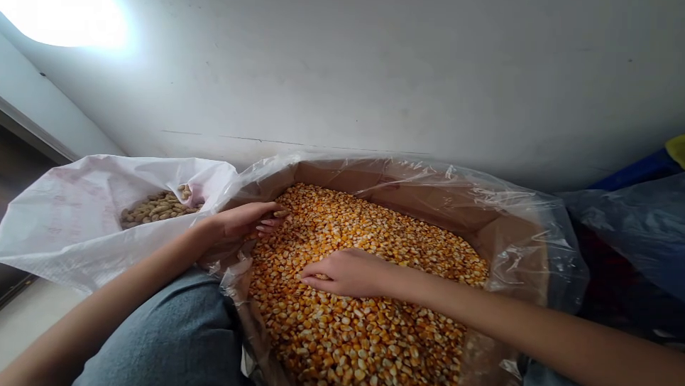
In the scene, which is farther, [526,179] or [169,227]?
[526,179]

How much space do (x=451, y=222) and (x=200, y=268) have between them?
1.612 ft

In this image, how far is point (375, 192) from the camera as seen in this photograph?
540 mm

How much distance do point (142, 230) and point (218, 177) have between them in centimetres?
27.3

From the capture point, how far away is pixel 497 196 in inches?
16.35

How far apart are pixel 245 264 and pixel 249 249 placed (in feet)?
0.193

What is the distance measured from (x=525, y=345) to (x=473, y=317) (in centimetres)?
3.5

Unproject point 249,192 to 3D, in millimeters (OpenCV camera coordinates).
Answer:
(-157, -2, 356)

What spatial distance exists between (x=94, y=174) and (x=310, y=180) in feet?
1.516

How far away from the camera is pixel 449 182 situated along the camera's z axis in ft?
1.462

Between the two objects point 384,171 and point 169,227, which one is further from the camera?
point 384,171

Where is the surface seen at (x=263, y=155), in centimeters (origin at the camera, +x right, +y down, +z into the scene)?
(-19.1, -11.9, 51.4)

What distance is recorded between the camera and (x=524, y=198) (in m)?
0.401

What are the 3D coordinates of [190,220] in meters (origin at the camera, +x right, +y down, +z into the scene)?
(-0.221, 0.054, 0.293)

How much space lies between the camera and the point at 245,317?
220mm

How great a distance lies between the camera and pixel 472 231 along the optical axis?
511 mm

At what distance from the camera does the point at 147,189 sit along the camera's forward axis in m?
0.481

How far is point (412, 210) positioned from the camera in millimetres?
554

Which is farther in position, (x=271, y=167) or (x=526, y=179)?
(x=526, y=179)

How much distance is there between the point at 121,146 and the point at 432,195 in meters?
0.816

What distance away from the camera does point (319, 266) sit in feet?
0.849
